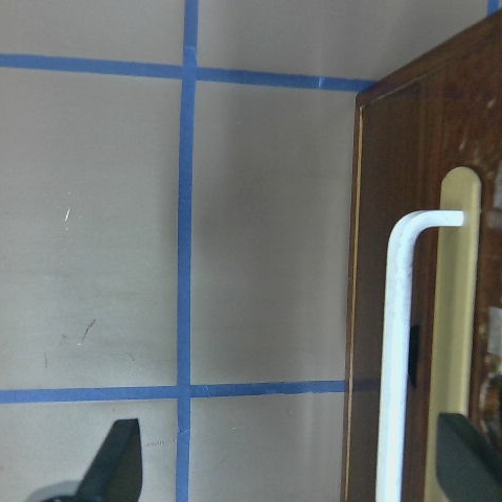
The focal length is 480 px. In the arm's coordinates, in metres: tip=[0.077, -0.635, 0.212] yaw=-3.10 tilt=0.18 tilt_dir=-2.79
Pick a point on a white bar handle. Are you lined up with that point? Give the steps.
White bar handle: at (410, 225)
Going straight down, the gripper lands at: (218, 312)
Gap right in the picture: about 0.075 m
Gap up in the picture: about 0.065 m
Picture right, in the arm's axes = (cos(yaw), sin(yaw)) = (cos(-3.10), sin(-3.10)) = (-0.999, -0.042)
Picture up, in the arm's axes = (-sin(yaw), cos(yaw)) = (0.042, -0.999)
Move = gap right * picture right + gap up * picture up = 0.075 * (-0.999, -0.042) + 0.065 * (0.042, -0.999) = (-0.072, -0.068) m
Goal = tip + move = (0.077, -0.635) + (-0.072, -0.068) = (0.005, -0.703) m
Length of the move = sqrt((-0.072)^2 + (-0.068)^2) = 0.099 m
Lined up (within 0.02 m)? 0.099 >= 0.02, so no
